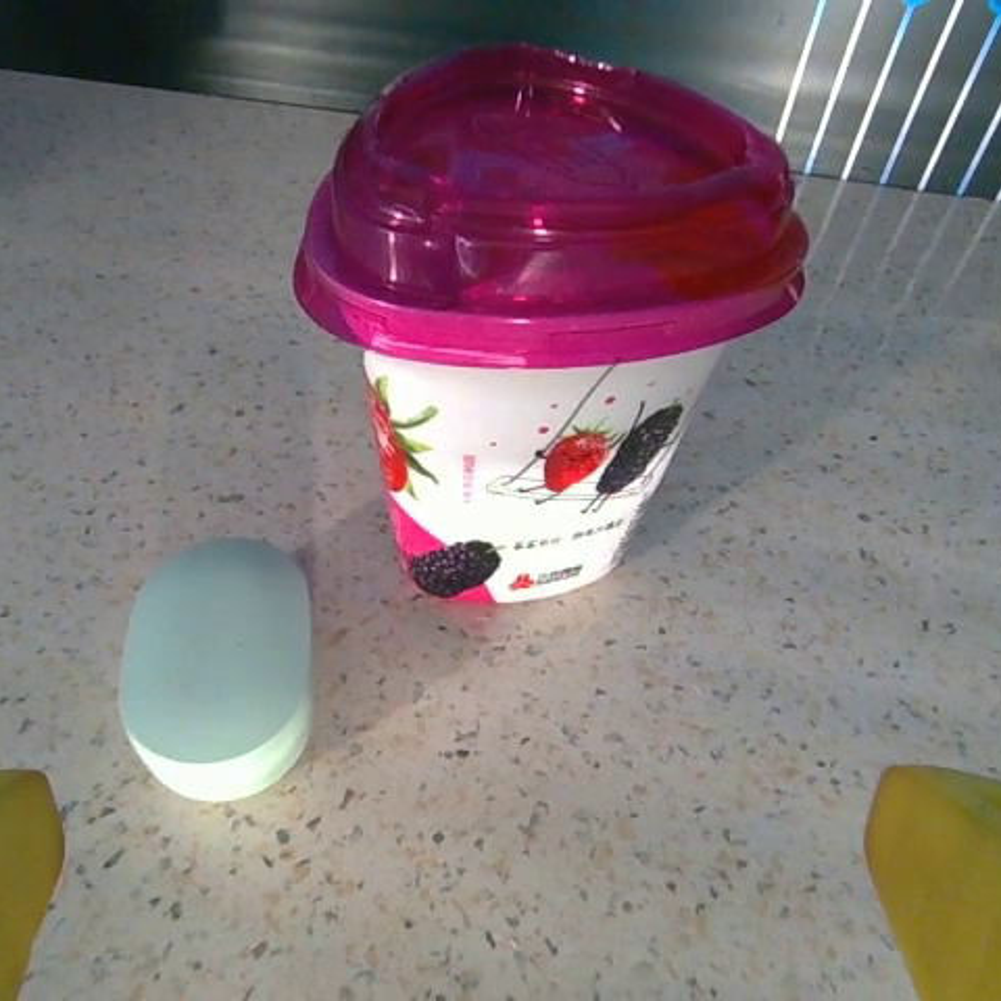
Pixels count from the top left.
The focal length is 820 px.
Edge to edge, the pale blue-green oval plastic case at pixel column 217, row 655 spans 40 mm.
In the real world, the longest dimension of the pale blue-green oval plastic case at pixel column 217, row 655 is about 59 mm.
